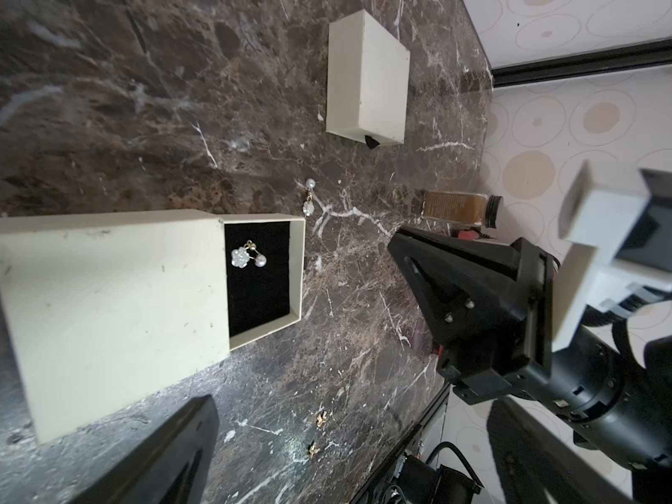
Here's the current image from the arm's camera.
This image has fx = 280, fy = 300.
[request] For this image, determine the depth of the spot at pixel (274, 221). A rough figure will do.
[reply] I'd say 20 cm.
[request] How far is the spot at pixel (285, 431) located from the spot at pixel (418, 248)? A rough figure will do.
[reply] I get 22 cm.
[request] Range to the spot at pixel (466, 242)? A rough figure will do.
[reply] Close to 19 cm.
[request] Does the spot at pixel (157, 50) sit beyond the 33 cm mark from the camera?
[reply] no
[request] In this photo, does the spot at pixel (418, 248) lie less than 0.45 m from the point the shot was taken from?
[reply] yes
